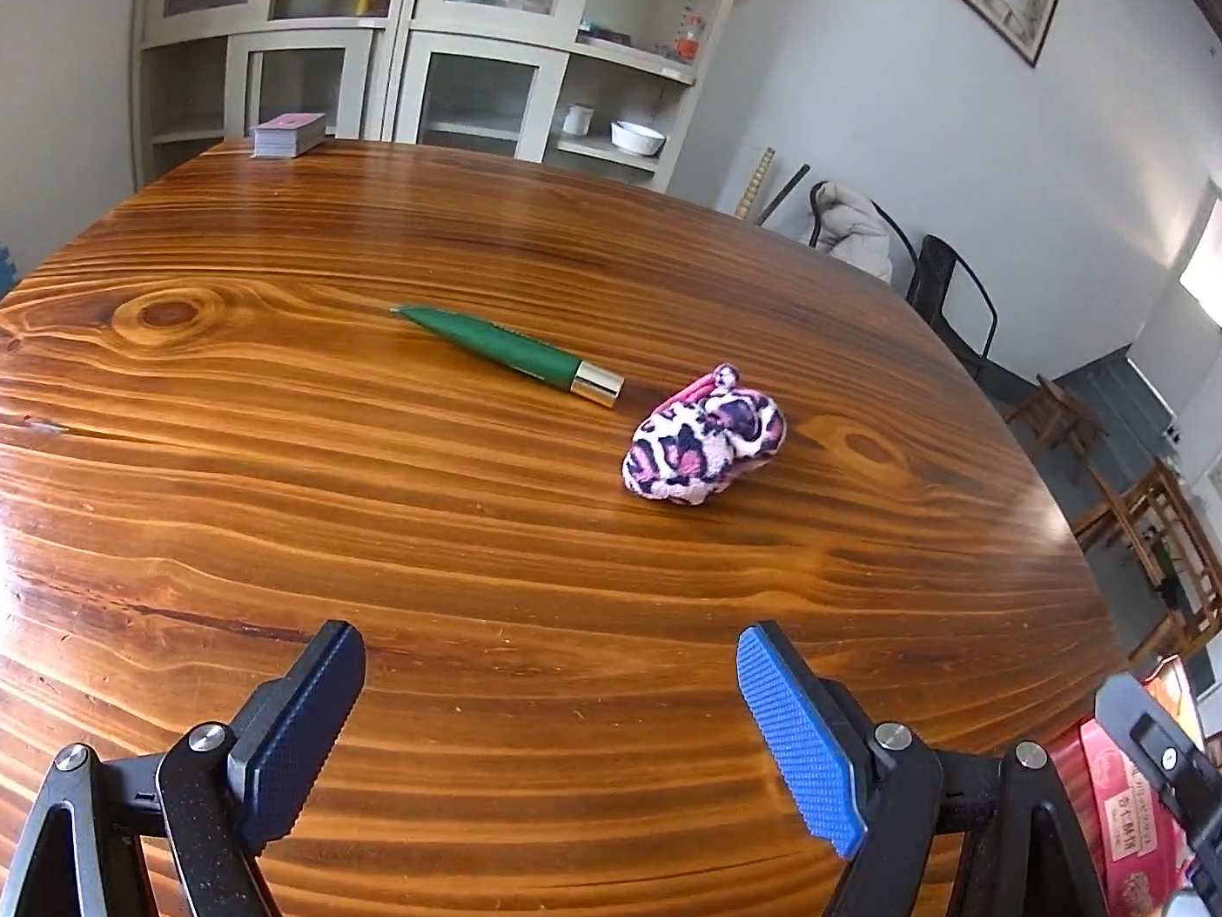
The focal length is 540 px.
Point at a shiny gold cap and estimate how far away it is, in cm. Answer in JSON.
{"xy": [600, 387], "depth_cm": 26.6}
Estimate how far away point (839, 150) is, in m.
1.54
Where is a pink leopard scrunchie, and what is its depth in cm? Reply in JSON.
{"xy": [716, 429], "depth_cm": 22.0}
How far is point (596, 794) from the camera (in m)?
0.15
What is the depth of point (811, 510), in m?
0.26
